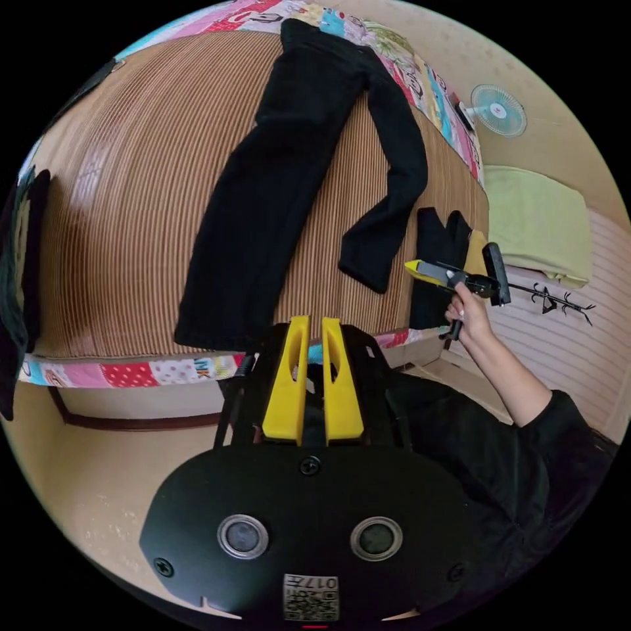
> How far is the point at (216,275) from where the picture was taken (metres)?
Depth: 0.250 m.
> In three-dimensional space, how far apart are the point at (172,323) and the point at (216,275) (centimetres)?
approx 11.1 cm
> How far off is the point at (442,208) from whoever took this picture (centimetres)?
53.1 cm, roughly.
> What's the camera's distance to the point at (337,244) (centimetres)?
It's roughly 36.5 cm from the lens.
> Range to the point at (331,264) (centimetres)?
The depth is 37.1 cm.
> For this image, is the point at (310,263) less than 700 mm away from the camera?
yes
